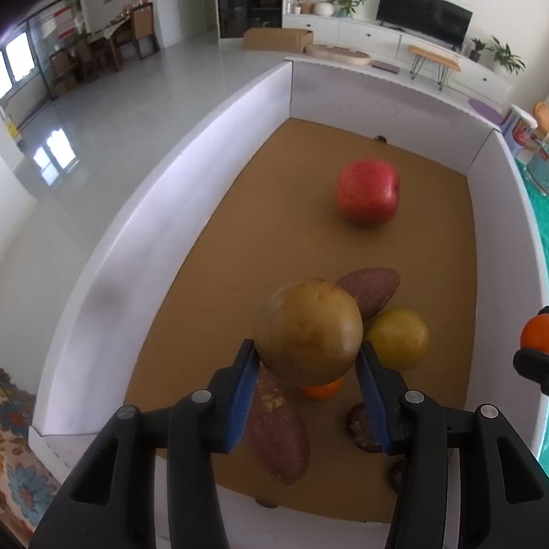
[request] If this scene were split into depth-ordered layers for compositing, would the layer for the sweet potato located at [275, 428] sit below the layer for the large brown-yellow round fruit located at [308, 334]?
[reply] yes
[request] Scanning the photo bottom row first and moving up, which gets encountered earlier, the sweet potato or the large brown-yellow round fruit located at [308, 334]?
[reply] the sweet potato
